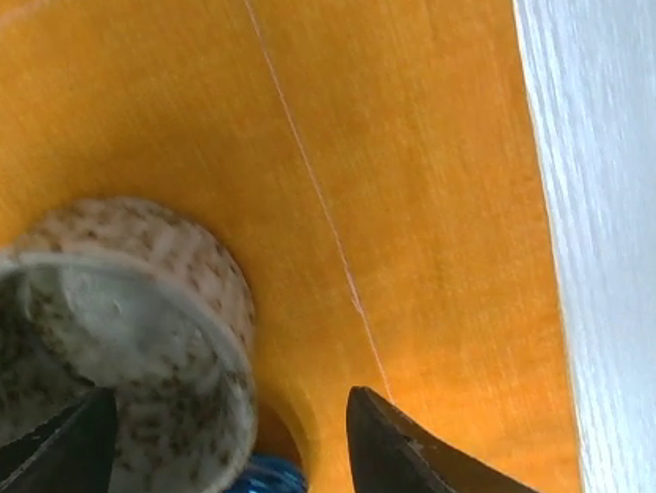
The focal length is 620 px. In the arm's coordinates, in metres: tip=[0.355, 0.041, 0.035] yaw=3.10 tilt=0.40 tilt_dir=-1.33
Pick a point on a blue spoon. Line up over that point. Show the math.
Blue spoon: at (271, 484)
Where the gripper would land: (229, 399)
Gap right in the picture ~ 0.010 m
Gap up in the picture ~ -0.036 m
Picture right, in the arm's axes = (cos(yaw), sin(yaw)) = (cos(3.10), sin(3.10)) = (-0.999, 0.042)
Picture up, in the arm's axes = (-sin(yaw), cos(yaw)) = (-0.042, -0.999)
Move = gap right * picture right + gap up * picture up = 0.010 * (-0.999, 0.042) + (-0.036) * (-0.042, -0.999) = (-0.008, 0.036) m
New position = tip + move = (0.355, 0.041) + (-0.008, 0.036) = (0.347, 0.077) m
Distance to move = sqrt((-0.008)**2 + 0.036**2) = 0.037 m
Lined up to begin with (within 0.02 m)? 0.037 >= 0.02, so no
